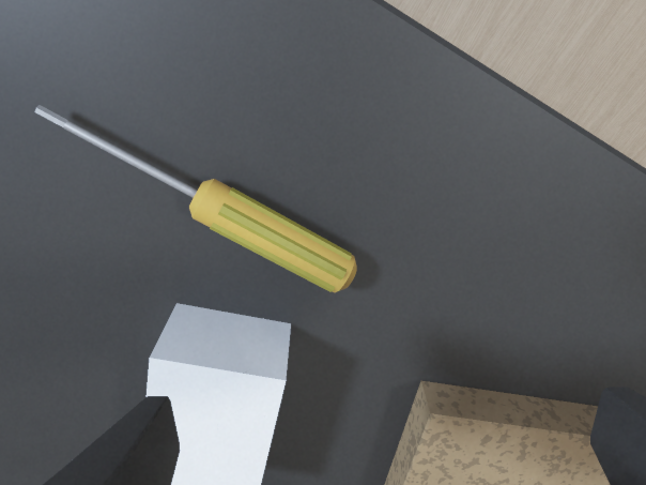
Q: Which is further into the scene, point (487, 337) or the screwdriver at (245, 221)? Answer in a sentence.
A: As for point (487, 337) and the screwdriver at (245, 221), the farther away is point (487, 337).
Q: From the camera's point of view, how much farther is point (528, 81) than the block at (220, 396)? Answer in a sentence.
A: Point (528, 81) is farther from the camera than the block at (220, 396) by 0.631 m.
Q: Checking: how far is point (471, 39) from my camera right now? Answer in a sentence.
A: The distance between the camera and point (471, 39) comes out to 0.778 m.
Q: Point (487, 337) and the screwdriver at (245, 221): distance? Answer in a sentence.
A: The direct distance between point (487, 337) and the screwdriver at (245, 221) works out to 0.120 m.
